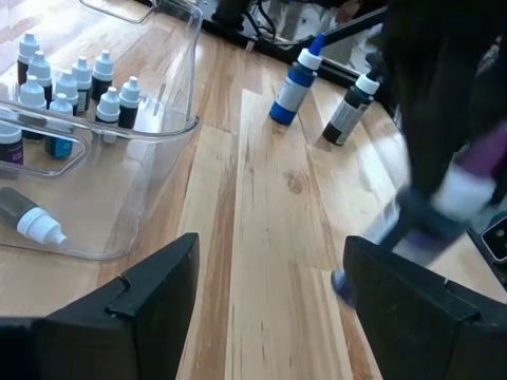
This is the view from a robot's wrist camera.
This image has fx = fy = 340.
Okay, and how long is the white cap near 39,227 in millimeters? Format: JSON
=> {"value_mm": 26}
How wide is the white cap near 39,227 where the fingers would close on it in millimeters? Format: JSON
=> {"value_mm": 14}
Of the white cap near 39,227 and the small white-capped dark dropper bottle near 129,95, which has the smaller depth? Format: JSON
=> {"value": "white cap"}
